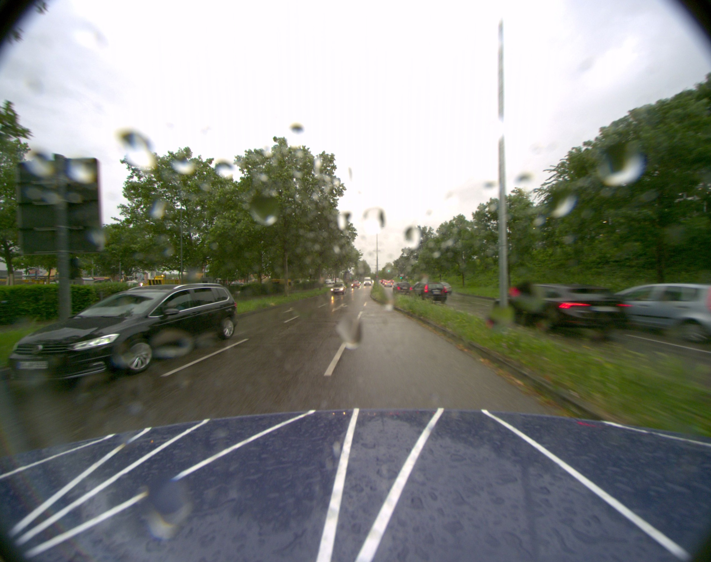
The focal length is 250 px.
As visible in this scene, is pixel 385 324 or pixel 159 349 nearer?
pixel 159 349

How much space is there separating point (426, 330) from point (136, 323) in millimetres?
7525

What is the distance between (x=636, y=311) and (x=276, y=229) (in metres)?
20.0

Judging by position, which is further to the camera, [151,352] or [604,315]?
[604,315]

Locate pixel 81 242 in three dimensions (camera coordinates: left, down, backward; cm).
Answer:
(780, -116, -706)

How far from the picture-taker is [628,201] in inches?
457

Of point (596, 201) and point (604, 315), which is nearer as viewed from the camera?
point (604, 315)

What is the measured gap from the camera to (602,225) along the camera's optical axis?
42.0 ft

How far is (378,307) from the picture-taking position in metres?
16.1

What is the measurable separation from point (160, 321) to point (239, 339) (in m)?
2.80

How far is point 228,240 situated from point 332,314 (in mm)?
11798

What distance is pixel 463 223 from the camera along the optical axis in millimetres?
40549

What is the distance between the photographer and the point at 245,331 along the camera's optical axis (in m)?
8.96

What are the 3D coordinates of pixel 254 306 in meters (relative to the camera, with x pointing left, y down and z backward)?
(6.42, 1.44, -15.61)

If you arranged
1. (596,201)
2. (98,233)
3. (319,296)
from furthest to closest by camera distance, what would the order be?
1. (319,296)
2. (596,201)
3. (98,233)

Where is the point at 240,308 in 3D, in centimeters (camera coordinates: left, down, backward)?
(692, 149, -1488)

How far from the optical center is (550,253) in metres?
34.9

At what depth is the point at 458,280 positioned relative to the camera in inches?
2221

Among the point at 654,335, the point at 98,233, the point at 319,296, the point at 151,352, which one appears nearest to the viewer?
the point at 151,352

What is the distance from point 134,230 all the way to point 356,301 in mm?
20259

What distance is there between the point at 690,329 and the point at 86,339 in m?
13.1

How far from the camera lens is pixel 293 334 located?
8475 millimetres

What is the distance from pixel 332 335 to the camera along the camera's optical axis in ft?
26.2
